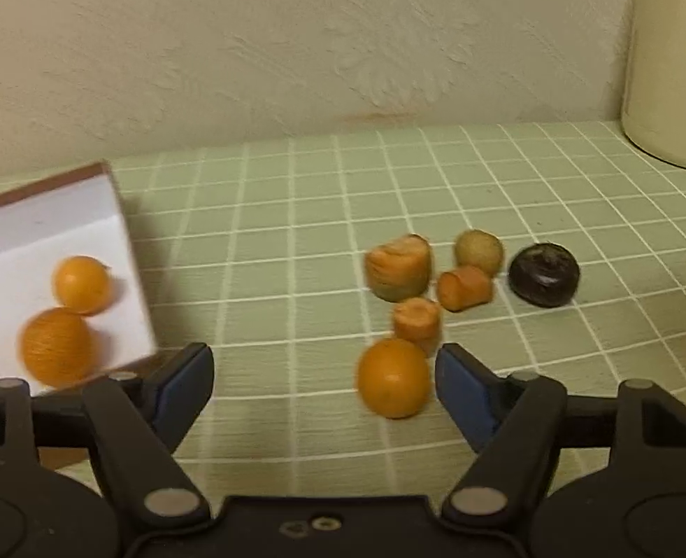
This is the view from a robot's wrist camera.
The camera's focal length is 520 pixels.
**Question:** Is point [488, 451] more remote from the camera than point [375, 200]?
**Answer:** nope

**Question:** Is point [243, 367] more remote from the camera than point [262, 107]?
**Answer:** nope

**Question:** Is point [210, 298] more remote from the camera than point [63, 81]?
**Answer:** nope

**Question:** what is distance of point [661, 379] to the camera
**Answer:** 21.7 cm

